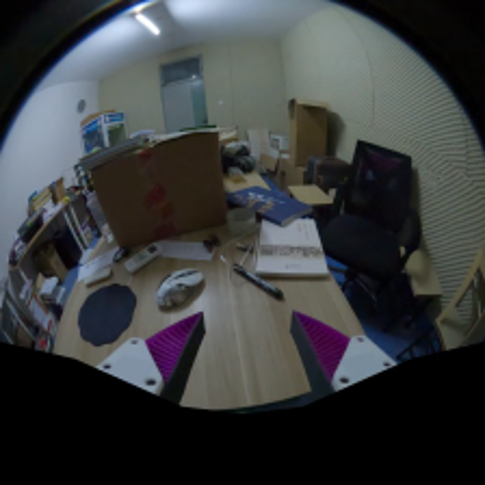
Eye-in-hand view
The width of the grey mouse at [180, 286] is 6.4cm.
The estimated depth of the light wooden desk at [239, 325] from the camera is 34.3cm.
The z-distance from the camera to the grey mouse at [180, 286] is 39.4cm.
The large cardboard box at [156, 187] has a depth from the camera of 50.2cm.
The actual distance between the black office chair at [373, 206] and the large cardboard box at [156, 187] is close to 127.0cm.
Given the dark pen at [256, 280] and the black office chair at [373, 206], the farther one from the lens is the black office chair.
